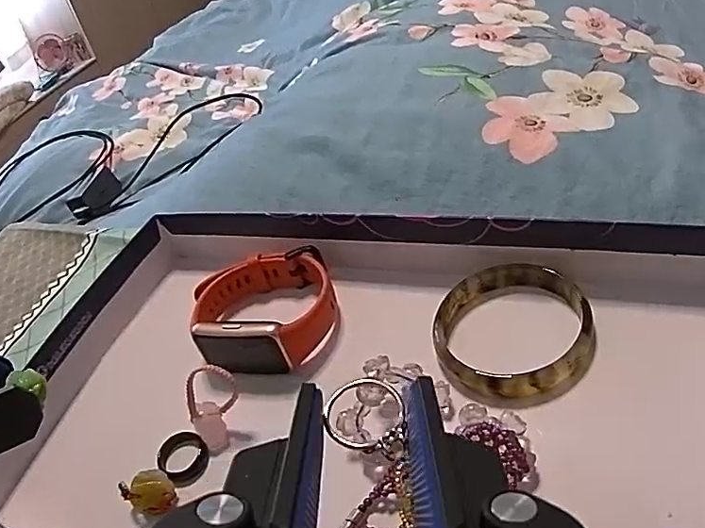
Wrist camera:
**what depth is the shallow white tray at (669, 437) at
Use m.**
roughly 0.166 m

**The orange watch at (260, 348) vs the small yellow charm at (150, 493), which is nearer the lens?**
the small yellow charm

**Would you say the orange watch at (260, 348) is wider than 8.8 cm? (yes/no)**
no

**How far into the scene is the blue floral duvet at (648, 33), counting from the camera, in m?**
roughly 0.587 m

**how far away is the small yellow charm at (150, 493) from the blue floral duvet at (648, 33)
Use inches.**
roughly 26.5 in

